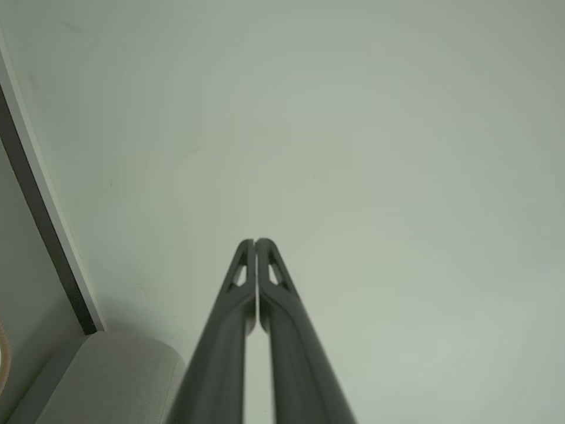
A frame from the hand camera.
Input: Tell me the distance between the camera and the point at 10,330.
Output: 0.510 m
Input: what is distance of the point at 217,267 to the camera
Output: 0.686 m
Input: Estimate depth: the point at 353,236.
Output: 0.665 m
